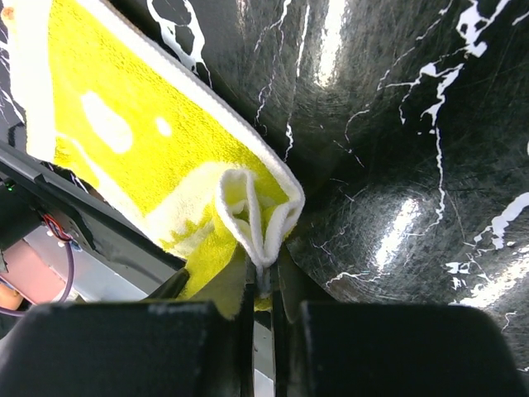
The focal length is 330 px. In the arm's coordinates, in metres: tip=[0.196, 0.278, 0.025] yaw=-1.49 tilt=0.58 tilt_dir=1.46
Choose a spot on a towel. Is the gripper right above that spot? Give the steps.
Towel: at (118, 115)
Going straight down, the gripper lands at: (283, 220)
Gap right in the picture: about -0.090 m
Gap up in the picture: about 0.036 m
Picture right, in the arm's axes = (cos(yaw), sin(yaw)) = (cos(-1.49), sin(-1.49)) = (0.081, -0.997)
Picture up, in the arm's axes = (-sin(yaw), cos(yaw)) = (0.997, 0.081)
Move = gap right * picture right + gap up * picture up = -0.090 * (0.081, -0.997) + 0.036 * (0.997, 0.081) = (0.029, 0.093) m
Goal = tip + move = (0.196, 0.278) + (0.029, 0.093) = (0.225, 0.371) m
Length of the move = sqrt(0.029^2 + 0.093^2) = 0.097 m
Lined up (within 0.02 m)? 0.097 >= 0.02, so no
